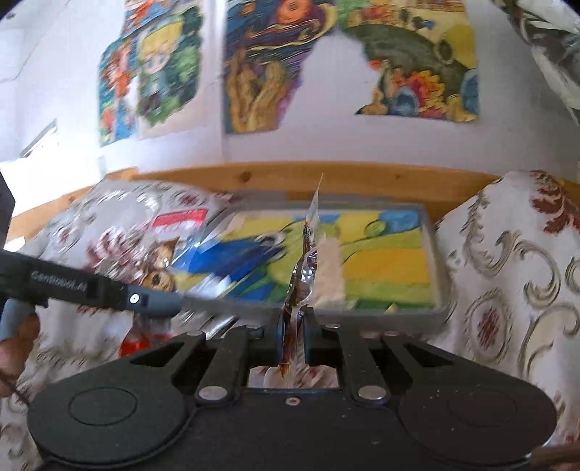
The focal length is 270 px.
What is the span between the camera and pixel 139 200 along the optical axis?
444 mm

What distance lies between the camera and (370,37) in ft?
1.24

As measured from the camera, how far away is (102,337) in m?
0.30

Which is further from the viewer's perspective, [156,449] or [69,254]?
[69,254]

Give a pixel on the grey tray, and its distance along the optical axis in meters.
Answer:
(433,246), 0.317 meters

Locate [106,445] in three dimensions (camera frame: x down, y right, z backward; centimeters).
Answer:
(3.7, -3.5, -3.1)

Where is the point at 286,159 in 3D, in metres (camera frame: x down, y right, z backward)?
(-0.185, -0.013, -0.542)

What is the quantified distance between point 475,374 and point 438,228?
1.137ft

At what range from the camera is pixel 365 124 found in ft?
1.51

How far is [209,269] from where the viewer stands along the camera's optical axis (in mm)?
396

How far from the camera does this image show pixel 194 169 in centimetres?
54.3

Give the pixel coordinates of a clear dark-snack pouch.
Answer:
[308,253]

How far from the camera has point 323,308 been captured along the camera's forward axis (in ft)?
0.83

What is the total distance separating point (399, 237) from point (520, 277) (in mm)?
218

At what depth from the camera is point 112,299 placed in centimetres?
12.5

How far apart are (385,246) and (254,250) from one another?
7.91 inches

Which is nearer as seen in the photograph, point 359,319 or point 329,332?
point 329,332

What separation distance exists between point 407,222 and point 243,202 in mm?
310

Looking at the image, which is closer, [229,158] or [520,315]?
[520,315]
